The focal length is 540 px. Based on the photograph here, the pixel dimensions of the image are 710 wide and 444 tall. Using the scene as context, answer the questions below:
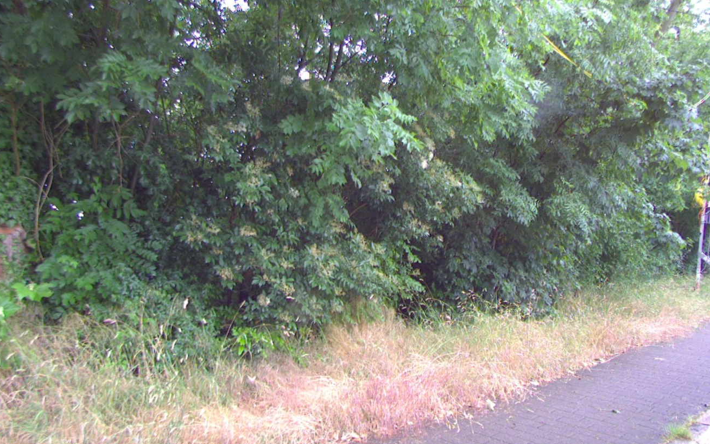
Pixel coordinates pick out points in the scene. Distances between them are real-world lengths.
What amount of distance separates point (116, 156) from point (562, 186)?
6018 mm

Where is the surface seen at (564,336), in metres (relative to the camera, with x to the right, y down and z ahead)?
(2.64, 1.39, 6.96)

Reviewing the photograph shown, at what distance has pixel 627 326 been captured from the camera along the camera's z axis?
8088mm

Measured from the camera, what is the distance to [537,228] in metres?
9.28

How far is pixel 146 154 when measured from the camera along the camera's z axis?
14.1ft

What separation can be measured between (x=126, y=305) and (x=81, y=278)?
0.39m

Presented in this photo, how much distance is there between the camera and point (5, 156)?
3.91 meters

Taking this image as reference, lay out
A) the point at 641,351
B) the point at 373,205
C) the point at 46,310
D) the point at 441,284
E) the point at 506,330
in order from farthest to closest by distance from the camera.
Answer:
the point at 441,284 > the point at 641,351 > the point at 373,205 > the point at 506,330 > the point at 46,310

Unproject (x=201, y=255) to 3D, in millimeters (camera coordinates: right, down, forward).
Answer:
(-1383, 284, 4736)

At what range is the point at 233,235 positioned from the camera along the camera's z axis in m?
4.57

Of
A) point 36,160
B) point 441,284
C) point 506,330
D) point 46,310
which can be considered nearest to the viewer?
point 46,310

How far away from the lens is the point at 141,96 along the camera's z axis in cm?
364

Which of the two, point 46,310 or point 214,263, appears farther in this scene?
point 214,263

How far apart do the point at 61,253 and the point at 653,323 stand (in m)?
9.15

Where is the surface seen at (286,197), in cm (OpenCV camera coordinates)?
(-62, -22, 489)

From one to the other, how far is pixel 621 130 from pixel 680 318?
4391mm

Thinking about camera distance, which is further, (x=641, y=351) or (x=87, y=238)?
(x=641, y=351)

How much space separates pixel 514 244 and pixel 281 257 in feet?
18.8

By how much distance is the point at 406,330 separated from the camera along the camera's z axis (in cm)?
695

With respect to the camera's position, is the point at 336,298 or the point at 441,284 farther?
the point at 441,284

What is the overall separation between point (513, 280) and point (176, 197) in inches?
236

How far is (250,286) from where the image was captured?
5.38m

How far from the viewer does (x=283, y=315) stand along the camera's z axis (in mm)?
4964
